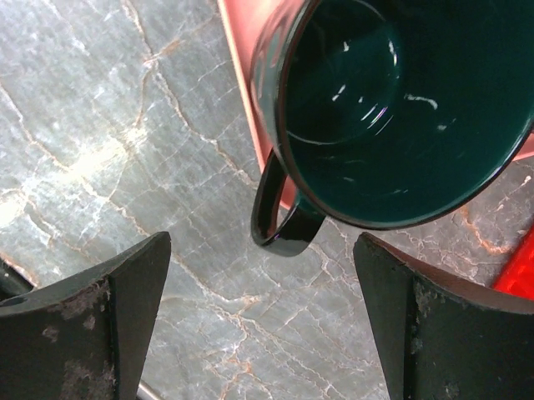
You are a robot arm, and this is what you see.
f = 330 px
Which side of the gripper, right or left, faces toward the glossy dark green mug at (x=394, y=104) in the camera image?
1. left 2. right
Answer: 2
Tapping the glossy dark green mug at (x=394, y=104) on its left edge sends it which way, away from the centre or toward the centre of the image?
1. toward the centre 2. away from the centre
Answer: 2
